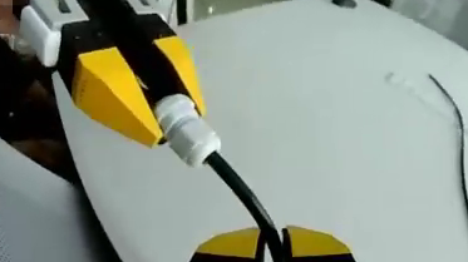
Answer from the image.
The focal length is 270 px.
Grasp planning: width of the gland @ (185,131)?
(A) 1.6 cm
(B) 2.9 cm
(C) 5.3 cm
A
